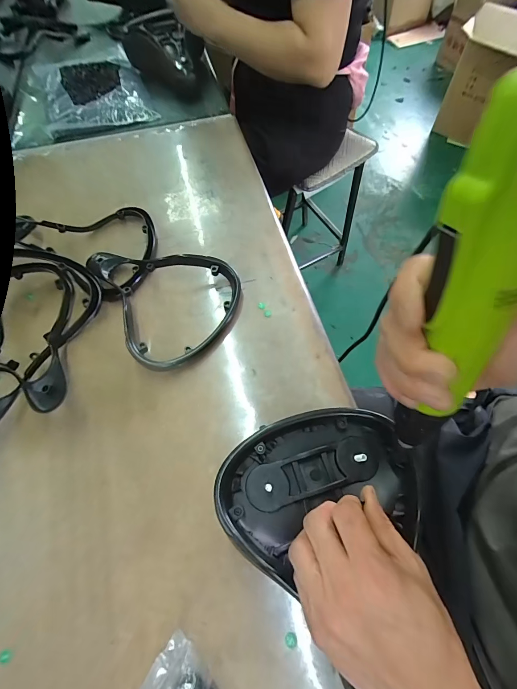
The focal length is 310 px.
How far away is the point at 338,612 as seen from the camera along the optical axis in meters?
0.19

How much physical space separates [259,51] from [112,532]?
0.82m

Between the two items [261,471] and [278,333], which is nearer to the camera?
[261,471]

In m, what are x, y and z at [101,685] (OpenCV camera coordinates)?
(-0.135, 0.292, 0.263)

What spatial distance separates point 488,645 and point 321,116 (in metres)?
0.93

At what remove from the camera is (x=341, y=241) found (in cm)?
126.7

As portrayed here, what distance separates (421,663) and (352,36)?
37.49 inches

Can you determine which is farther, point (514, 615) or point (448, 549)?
point (448, 549)

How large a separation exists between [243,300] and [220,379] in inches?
4.71

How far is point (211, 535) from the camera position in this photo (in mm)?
310

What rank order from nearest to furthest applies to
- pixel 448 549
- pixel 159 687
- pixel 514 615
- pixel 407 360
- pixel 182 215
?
pixel 407 360 → pixel 159 687 → pixel 514 615 → pixel 448 549 → pixel 182 215

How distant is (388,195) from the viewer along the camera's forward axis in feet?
5.39

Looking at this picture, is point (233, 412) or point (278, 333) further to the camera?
point (278, 333)

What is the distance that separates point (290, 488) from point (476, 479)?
0.25 meters

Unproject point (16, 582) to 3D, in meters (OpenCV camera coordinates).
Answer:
(-0.233, 0.230, 0.296)

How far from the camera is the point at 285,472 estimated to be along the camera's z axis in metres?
0.29

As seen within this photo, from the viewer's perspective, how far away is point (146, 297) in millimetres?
441

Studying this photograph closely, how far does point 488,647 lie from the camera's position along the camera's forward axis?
1.055 ft

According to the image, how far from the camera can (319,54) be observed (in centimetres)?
61.3

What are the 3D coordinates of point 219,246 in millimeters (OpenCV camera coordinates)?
(-60, -152, 475)

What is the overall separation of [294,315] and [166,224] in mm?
264

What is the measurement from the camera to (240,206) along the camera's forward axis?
52.2 cm

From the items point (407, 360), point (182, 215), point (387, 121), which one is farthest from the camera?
point (387, 121)
